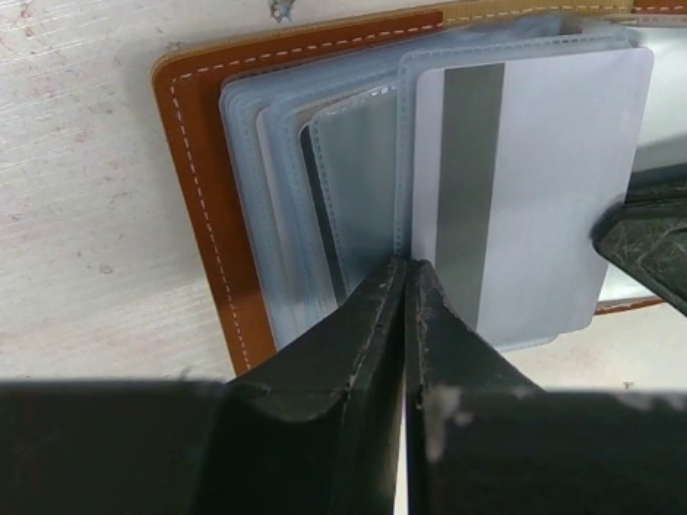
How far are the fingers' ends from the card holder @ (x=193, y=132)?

Distance is 0.057 meters.

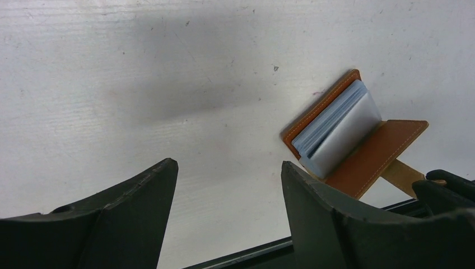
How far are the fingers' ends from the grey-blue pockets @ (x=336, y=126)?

Distance is 0.139 meters.

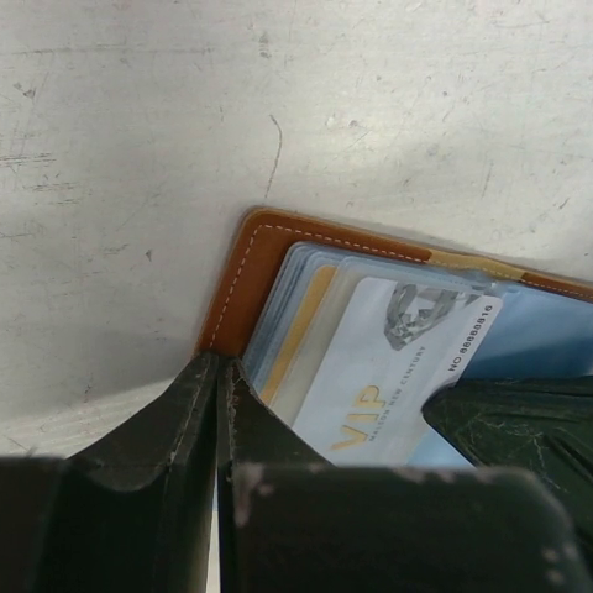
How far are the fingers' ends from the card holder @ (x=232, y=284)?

Distance is 0.024 meters.

